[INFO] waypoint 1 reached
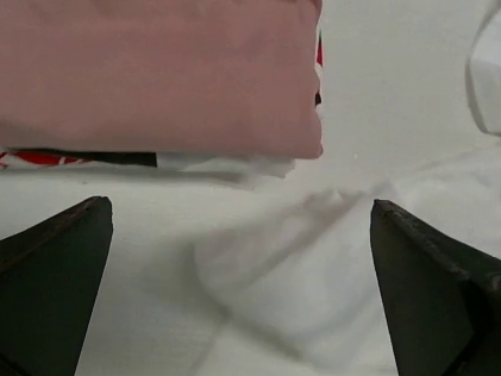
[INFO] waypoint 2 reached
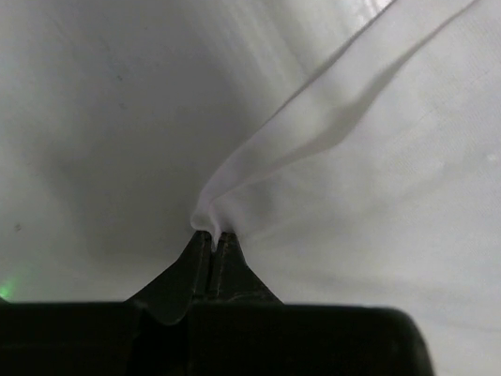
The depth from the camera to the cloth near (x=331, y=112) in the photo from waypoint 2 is 12 cm.
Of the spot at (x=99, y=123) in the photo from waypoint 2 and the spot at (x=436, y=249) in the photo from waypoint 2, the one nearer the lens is the spot at (x=99, y=123) in the photo from waypoint 2.
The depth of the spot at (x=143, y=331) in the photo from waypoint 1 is 30 cm.
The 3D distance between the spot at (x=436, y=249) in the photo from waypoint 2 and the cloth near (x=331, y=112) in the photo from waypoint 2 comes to 8 cm.
